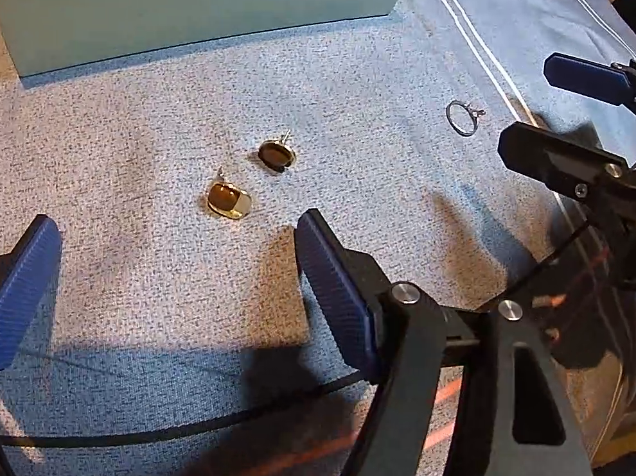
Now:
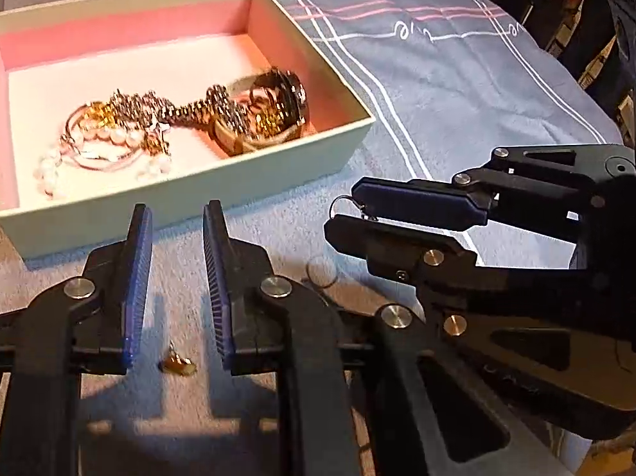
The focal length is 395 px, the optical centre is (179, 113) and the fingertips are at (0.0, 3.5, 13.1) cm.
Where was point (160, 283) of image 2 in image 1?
[184, 95]
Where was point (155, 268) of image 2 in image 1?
[178, 80]
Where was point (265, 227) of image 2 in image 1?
[307, 54]
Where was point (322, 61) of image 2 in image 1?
out of view
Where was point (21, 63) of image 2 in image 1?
out of view
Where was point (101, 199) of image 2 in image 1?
out of view
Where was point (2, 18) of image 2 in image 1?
out of view
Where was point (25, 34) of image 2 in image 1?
out of view
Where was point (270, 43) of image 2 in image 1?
out of view
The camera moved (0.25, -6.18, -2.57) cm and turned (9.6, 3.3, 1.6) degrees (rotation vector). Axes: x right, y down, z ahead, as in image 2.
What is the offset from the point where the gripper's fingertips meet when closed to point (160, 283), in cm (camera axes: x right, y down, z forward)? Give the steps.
In image 1: (184, 95)
Lens distortion: too large to triangulate
Estimated depth ~ 17.9 cm
Right of the camera ~ -0.9 cm
Down from the camera ~ 8.3 cm
From the fingertips = (right, down, depth) - fingertips = (-0.9, 8.3, 17.9) - (0.0, 3.5, 13.1) = (-0.9, 4.8, 4.8) cm
Between the fingers? no
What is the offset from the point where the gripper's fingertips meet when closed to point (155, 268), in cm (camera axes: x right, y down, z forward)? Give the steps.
In image 1: (178, 80)
Lens distortion: too large to triangulate
Estimated depth ~ 18.5 cm
Right of the camera ~ -1.2 cm
Down from the camera ~ 7.7 cm
From the fingertips = (right, down, depth) - fingertips = (-1.2, 7.7, 18.5) - (0.0, 3.5, 13.1) = (-1.2, 4.2, 5.4) cm
Between the fingers? no
